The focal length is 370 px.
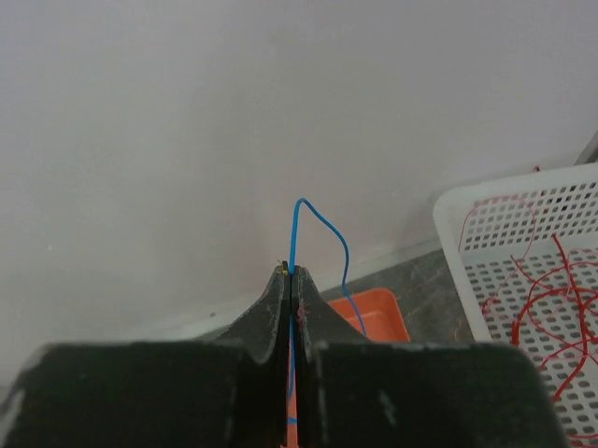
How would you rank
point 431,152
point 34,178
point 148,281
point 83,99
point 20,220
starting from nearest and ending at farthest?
point 83,99, point 34,178, point 20,220, point 431,152, point 148,281

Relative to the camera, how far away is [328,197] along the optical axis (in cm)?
36.6

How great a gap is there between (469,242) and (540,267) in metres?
0.090

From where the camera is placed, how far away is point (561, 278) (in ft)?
1.384

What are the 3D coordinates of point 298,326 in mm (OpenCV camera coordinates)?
(0, 24, 88)

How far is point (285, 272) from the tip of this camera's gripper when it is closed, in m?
0.012

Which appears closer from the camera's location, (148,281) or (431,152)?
(431,152)

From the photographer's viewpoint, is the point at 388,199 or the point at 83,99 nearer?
the point at 83,99

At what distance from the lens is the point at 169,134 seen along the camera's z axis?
259mm

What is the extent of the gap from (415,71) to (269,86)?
0.376 feet

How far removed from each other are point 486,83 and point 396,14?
120 mm

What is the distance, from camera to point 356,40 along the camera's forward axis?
0.804 ft

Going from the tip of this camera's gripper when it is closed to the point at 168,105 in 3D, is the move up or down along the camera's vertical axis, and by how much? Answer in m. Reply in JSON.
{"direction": "up", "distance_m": 0.100}

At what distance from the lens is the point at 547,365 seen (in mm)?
372

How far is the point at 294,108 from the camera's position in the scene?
273 millimetres

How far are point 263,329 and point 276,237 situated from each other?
0.310m

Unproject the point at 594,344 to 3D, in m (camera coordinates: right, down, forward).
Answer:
(0.310, 0.125, 0.377)

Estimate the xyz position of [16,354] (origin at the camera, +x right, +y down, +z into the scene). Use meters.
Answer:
(-0.326, 0.150, 0.419)

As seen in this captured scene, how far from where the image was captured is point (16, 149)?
9.22 inches

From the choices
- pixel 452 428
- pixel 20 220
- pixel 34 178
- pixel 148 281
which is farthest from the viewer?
pixel 148 281

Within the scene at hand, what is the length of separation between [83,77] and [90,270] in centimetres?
20.1

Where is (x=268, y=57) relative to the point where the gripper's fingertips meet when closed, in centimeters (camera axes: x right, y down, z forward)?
(-1.7, -13.0, 8.8)

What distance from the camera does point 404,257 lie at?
0.479 m

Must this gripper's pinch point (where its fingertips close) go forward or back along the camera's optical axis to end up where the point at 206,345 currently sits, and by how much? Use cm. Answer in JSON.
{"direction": "back", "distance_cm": 11.5}

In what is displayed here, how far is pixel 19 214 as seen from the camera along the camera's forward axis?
0.898 feet

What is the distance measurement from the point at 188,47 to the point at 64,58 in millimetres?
68
